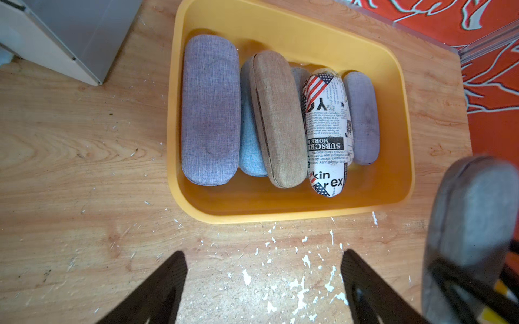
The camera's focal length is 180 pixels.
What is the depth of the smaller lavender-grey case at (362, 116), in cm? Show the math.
Physical span: about 15.7 cm
Edges: (357, 71), (369, 164)
Span in pixels = sqrt((369 - 357)^2 + (164 - 71)^2) = 94 px
Distance = focal length * physical span / span in pixels = 180 * 15.7 / 94 = 30.1 cm
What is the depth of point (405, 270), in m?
0.35
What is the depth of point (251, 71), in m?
0.22
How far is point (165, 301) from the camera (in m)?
0.08
